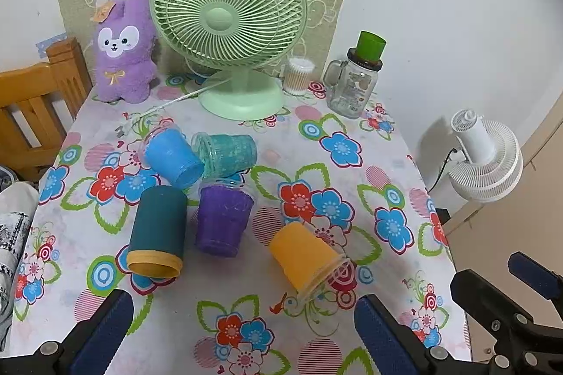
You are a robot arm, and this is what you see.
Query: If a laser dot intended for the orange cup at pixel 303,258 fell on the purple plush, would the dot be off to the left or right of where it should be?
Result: Left
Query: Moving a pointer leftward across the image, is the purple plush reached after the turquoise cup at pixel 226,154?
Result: Yes
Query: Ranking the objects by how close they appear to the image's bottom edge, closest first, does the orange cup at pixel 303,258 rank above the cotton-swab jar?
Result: Yes
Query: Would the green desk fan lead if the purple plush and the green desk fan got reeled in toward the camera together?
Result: Yes
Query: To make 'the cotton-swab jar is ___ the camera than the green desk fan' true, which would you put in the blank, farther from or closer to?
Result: Farther from
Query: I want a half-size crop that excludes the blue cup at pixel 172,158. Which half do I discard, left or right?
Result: Left
